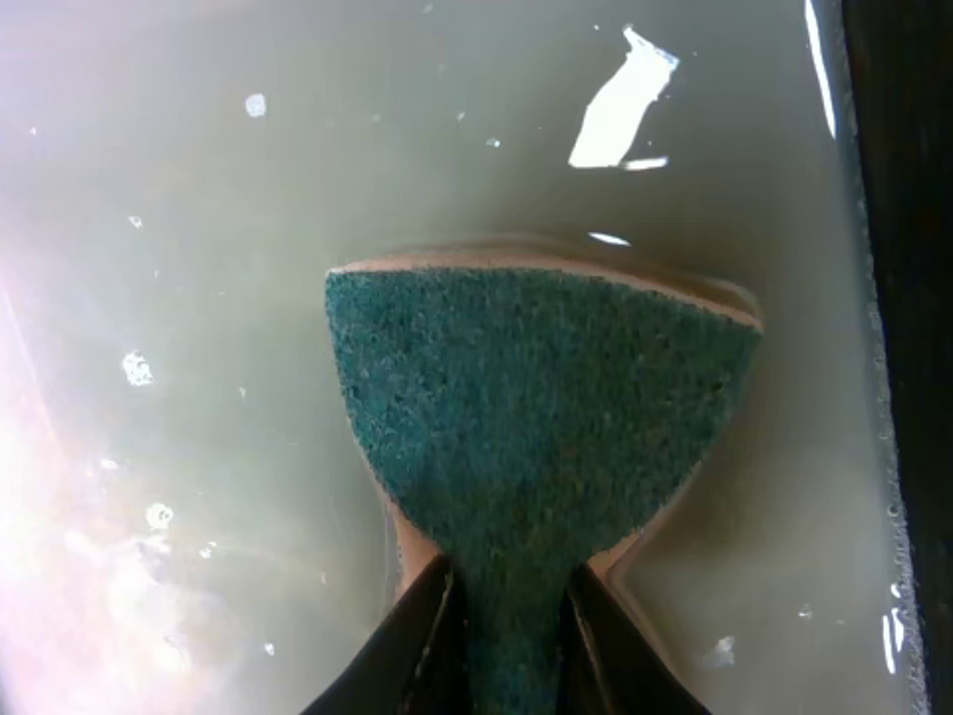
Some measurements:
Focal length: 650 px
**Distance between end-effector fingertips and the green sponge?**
3.4 cm

